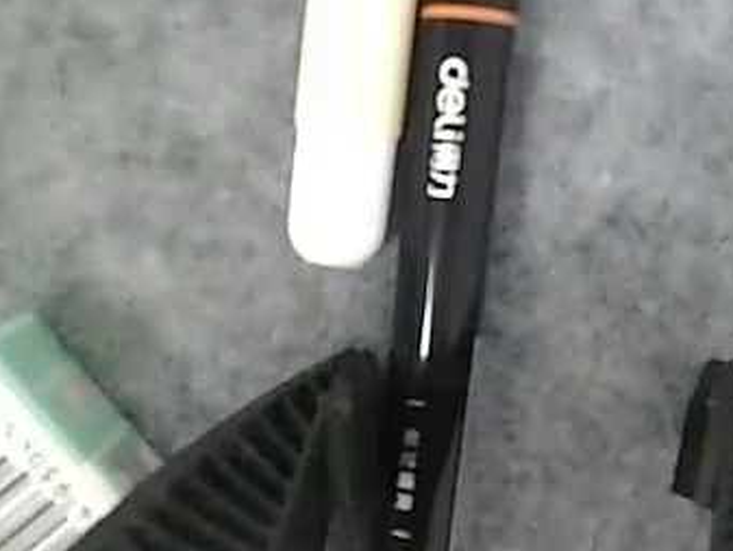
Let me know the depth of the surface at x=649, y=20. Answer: About 116 mm
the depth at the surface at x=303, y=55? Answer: About 111 mm
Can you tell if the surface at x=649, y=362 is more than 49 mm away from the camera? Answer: Yes
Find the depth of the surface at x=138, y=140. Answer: About 119 mm
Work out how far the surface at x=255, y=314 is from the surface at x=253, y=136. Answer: About 22 mm
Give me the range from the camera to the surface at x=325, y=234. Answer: About 112 mm
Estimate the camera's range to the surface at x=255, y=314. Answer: About 121 mm
